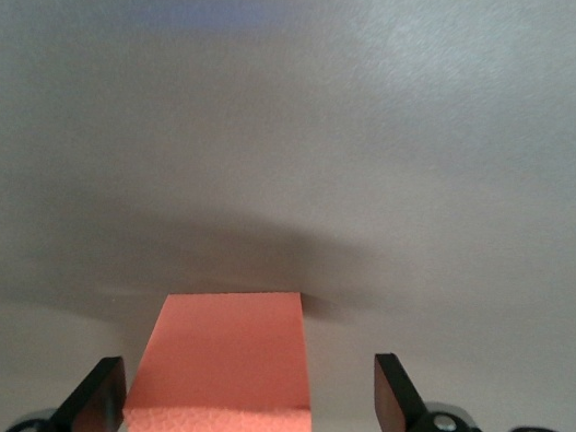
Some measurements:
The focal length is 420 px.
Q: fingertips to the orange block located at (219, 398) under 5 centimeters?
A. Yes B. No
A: A
